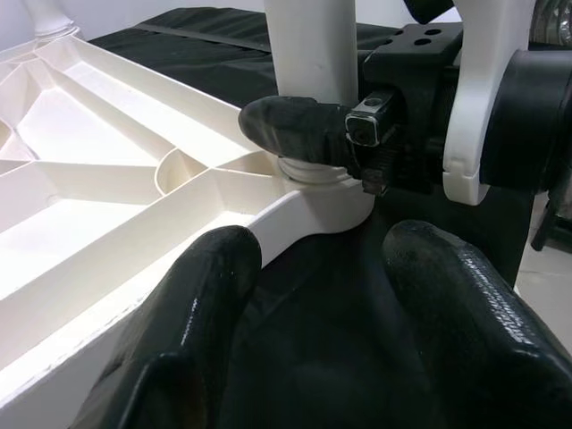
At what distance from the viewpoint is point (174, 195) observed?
0.623 feet

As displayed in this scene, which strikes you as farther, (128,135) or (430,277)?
(128,135)

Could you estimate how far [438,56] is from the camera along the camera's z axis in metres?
0.12

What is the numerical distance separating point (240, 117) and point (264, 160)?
1.71 inches

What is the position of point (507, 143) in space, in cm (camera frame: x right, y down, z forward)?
(6.8, -2.2, 11.3)

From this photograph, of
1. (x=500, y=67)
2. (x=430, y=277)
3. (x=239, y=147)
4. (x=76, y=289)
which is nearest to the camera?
(x=430, y=277)

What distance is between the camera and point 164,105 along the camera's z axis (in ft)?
1.05

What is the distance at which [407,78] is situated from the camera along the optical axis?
122 mm

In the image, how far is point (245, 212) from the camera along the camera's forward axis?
0.21 meters

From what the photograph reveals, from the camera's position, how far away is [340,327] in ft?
0.56

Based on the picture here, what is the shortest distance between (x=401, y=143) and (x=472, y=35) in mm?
41

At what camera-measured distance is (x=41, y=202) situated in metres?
0.24

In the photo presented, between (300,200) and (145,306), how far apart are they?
129 mm

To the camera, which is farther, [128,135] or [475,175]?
[128,135]

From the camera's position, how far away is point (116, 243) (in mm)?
172

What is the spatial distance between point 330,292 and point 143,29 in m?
0.62

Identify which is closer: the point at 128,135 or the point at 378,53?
the point at 378,53

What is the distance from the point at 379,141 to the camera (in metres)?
0.12

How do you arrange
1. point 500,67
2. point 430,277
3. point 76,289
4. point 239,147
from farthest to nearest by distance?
point 239,147
point 76,289
point 500,67
point 430,277

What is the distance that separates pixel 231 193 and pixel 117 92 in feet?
0.75

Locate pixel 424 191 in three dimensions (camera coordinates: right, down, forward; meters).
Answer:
(0.053, -0.008, 0.144)

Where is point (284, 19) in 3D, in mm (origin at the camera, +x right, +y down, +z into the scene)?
(-2, -80, 150)

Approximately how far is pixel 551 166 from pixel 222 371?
11.1 centimetres
